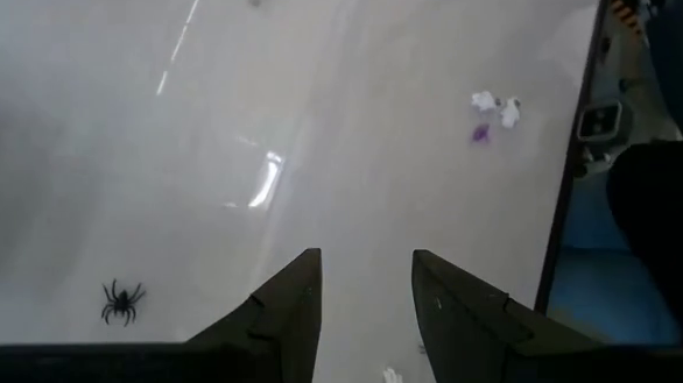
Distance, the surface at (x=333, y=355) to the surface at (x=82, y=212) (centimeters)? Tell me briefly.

Estimated: 24 cm.

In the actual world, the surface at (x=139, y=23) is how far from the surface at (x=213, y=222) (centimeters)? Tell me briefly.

~16 cm

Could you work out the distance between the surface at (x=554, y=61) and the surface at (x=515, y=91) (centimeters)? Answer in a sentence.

I get 8 cm.

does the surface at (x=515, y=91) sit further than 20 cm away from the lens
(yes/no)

yes

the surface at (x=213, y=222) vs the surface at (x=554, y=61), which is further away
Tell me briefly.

The surface at (x=554, y=61).

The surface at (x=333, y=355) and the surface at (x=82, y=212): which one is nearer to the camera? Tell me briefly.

The surface at (x=82, y=212), it seems.

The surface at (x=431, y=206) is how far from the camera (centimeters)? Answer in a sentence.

It's 38 cm away.

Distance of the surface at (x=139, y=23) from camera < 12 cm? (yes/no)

no

